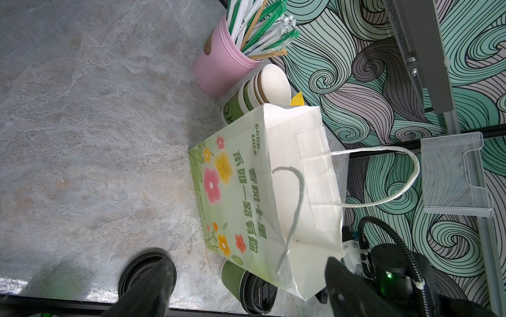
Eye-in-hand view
Compared with the jaws, the bag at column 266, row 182 is off to the right.
The remaining forward travel before the fingers are even with the bag is 10.6 cm.
